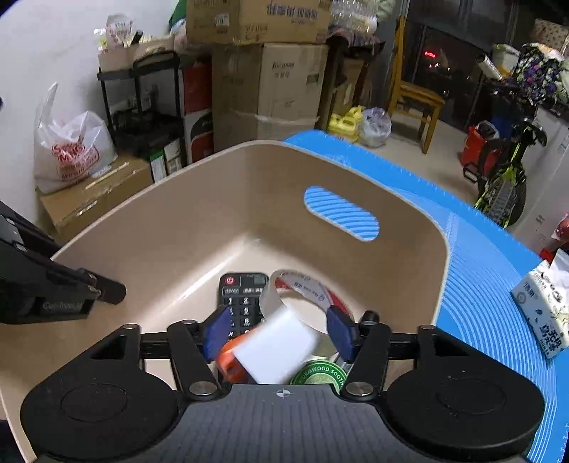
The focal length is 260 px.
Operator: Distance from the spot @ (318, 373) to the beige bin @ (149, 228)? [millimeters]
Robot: Around 174 millimetres
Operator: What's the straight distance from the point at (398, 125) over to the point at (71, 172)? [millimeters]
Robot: Around 2360 millimetres
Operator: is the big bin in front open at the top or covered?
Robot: It's open at the top, with no lid on it.
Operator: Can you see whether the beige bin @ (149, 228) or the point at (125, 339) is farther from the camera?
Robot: The beige bin @ (149, 228)
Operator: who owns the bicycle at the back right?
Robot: Can't tell from the photo
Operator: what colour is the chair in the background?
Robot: Yellowish-brown, like wood
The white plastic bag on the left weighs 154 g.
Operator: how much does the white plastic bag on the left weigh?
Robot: 154 g
